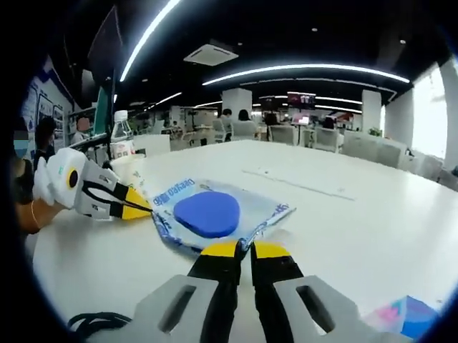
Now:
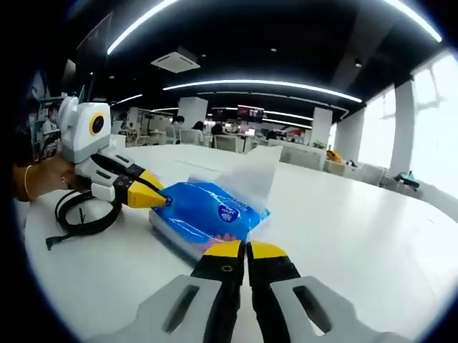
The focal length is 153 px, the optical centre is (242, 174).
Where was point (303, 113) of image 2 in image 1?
[352, 96]
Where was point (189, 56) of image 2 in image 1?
[224, 47]
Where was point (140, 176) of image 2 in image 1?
moved
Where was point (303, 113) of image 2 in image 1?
[351, 97]
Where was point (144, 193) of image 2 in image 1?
moved
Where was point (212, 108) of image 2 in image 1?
[260, 97]
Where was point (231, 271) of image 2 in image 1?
on the gripper
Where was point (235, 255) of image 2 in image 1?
on the gripper
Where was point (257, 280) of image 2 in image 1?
on the gripper
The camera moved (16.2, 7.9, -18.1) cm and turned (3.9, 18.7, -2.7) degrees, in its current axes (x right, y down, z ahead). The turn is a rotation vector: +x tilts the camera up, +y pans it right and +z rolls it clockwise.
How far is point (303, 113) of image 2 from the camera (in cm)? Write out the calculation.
Match in image 1: (351, 97)
Lens distortion: too large to triangulate
Estimated depth ≈ 482.4 cm
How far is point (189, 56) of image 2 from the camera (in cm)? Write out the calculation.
Match in image 1: (224, 47)
Lens distortion: too large to triangulate
Estimated depth ≈ 262.4 cm
